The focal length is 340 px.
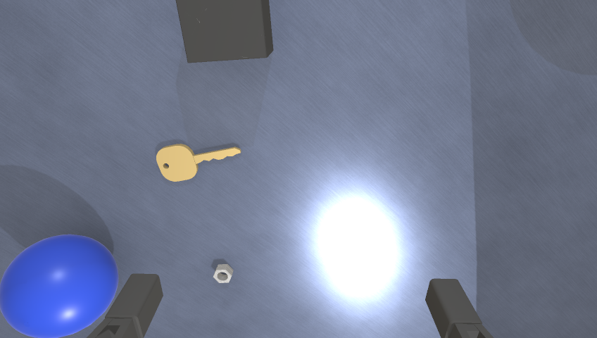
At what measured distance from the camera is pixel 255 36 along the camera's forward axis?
0.522 ft

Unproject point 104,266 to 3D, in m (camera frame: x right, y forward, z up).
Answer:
(-0.130, 0.227, -0.065)

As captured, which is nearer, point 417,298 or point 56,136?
point 56,136

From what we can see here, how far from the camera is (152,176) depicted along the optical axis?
234 mm

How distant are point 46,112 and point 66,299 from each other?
4.63 inches

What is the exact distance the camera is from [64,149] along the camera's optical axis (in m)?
0.226

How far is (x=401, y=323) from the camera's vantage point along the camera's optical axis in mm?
287

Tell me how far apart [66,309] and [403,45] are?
0.839ft

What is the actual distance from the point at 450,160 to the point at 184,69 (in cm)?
18.0

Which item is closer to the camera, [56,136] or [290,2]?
[290,2]

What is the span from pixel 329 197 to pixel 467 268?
0.410 ft

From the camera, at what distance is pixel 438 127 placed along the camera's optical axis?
21.6 cm

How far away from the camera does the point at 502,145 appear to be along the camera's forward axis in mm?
220

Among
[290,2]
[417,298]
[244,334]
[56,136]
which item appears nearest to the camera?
[290,2]

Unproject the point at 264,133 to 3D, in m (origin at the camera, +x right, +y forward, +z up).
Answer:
(-0.022, 0.220, 0.023)

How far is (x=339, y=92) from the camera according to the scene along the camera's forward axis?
0.682ft

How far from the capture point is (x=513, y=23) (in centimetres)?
19.0
